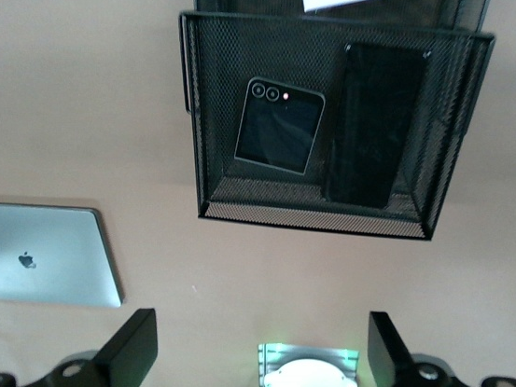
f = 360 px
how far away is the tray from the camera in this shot approximately 39.0cm
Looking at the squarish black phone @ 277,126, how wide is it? approximately 7.1cm
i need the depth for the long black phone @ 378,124 approximately 33.1cm
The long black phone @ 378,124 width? approximately 6.6cm
